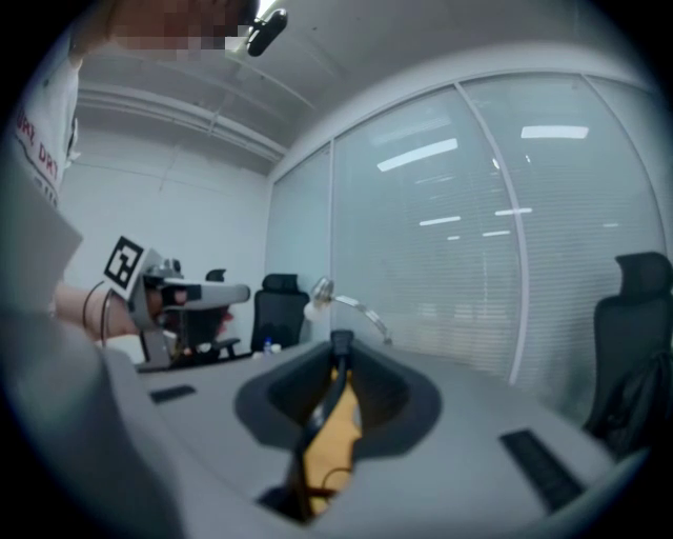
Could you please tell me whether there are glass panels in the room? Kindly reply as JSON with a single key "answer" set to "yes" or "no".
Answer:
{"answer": "yes"}
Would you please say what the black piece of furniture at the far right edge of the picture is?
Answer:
It is a black office chair with a headrest.
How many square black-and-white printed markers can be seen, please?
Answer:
One marker.
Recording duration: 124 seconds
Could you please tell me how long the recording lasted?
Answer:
124 seconds
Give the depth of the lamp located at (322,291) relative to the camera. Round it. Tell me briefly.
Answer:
Around 15 in.
